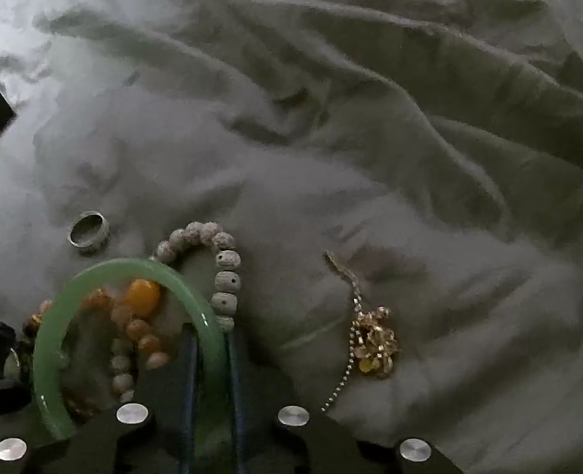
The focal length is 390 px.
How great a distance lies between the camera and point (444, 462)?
0.068 m

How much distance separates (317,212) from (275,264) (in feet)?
0.085

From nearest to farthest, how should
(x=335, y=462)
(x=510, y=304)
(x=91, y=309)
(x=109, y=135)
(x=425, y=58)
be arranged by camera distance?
1. (x=335, y=462)
2. (x=510, y=304)
3. (x=91, y=309)
4. (x=425, y=58)
5. (x=109, y=135)

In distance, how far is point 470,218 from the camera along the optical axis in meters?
0.141

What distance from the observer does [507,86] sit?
146mm

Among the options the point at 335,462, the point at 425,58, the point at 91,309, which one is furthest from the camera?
the point at 425,58

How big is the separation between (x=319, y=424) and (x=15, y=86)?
317 mm

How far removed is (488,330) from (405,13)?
166 millimetres

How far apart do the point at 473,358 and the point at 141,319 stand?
0.117 meters

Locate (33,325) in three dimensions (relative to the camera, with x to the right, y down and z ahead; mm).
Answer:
(-104, 37, 133)

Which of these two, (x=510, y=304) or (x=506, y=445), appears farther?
(x=510, y=304)

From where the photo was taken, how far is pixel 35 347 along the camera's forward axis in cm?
11.8

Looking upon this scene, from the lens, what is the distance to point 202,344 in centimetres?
10.9

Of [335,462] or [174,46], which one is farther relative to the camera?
[174,46]

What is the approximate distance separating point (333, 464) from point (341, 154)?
12.8 centimetres

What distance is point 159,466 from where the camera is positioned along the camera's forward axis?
63 mm

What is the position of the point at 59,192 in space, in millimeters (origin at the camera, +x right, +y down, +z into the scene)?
(-116, -23, 173)

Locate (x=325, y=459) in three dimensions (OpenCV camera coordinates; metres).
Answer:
(0.008, 0.043, 0.067)

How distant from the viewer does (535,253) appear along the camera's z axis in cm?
12.7

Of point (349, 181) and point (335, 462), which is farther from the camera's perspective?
point (349, 181)

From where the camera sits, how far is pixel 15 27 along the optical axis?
26.1 centimetres

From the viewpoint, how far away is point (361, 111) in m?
0.168

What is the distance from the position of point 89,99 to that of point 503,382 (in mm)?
251
